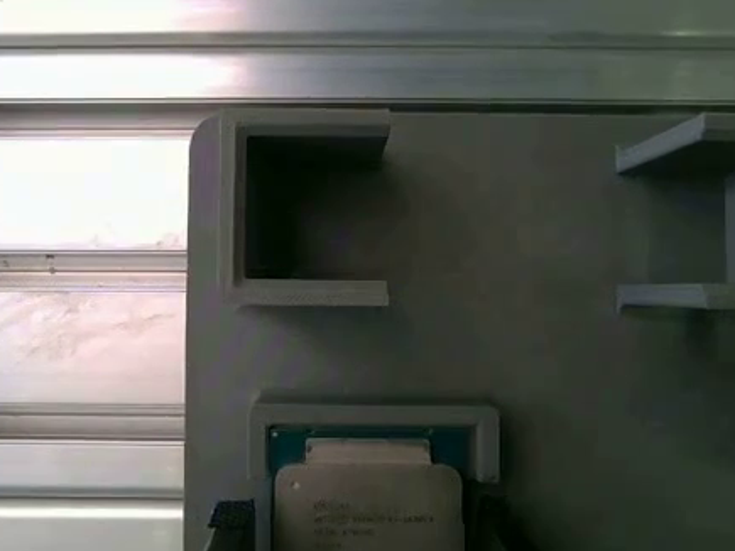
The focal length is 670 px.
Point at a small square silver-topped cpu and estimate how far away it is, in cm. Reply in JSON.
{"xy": [367, 528], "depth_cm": 14.7}
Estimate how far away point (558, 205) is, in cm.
16.8
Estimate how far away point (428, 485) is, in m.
0.15
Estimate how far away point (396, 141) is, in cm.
16.9
